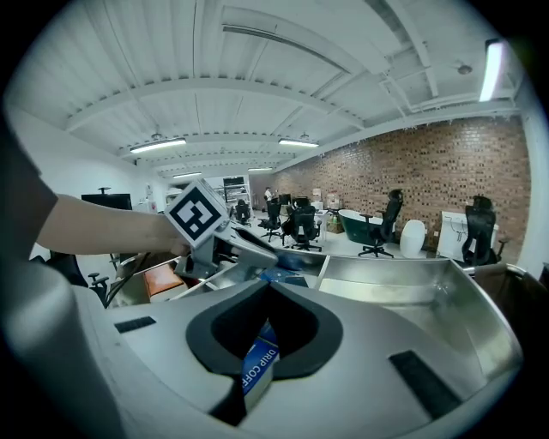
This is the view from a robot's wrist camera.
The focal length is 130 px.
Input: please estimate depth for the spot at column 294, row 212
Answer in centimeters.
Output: About 226.4 centimeters
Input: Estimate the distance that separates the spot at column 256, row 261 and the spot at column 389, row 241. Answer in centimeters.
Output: About 241.5 centimeters
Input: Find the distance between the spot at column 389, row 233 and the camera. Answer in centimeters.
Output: About 161.2 centimeters
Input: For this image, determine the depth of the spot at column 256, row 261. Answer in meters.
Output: About 0.203 meters
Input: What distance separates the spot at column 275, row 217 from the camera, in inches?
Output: About 129.8 inches
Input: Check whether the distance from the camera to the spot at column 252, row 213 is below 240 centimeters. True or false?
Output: False
